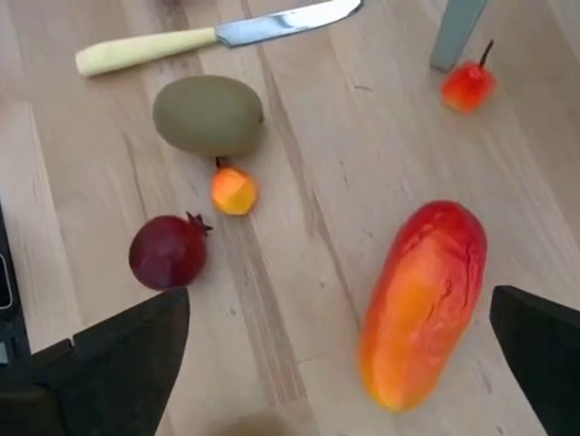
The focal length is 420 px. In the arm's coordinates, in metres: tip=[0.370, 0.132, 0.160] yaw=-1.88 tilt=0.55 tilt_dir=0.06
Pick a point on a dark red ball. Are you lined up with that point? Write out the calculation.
Dark red ball: pixel (166, 251)
Spot straight below the gripper: (368, 298)
Error right in the picture ≈ -0.117 m
Error up in the picture ≈ 0.028 m
Picture right, in the arm's axes = (cos(yaw), sin(yaw)) = (cos(-1.88), sin(-1.88)) = (-0.304, -0.953)
Picture up, in the arm's axes = (-sin(yaw), cos(yaw)) = (0.953, -0.304)
Move = error right × picture right + error up × picture up = -0.117 × (-0.304, -0.953) + 0.028 × (0.953, -0.304) = (0.062, 0.103) m
New position = tip + move = (0.370, 0.132) + (0.062, 0.103) = (0.432, 0.235) m
Length of the move = √(0.062² + 0.103²) = 0.120 m
Lined up (within 0.02 m)? 0.120 ≥ 0.02, so no
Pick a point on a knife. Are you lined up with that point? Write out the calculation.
Knife: pixel (213, 36)
Spot straight below the gripper: (368, 298)
Error right in the picture ≈ -0.107 m
Error up in the picture ≈ 0.187 m
Picture right, in the arm's axes = (cos(yaw), sin(yaw)) = (cos(-1.88), sin(-1.88)) = (-0.304, -0.953)
Picture up, in the arm's axes = (-sin(yaw), cos(yaw)) = (0.953, -0.304)
Move = error right × picture right + error up × picture up = -0.107 × (-0.304, -0.953) + 0.187 × (0.953, -0.304) = (0.211, 0.045) m
New position = tip + move = (0.370, 0.132) + (0.211, 0.045) = (0.581, 0.177) m
Length of the move = √(0.211² + 0.045²) = 0.216 m
Lined up (within 0.02 m)? 0.216 ≥ 0.02, so no
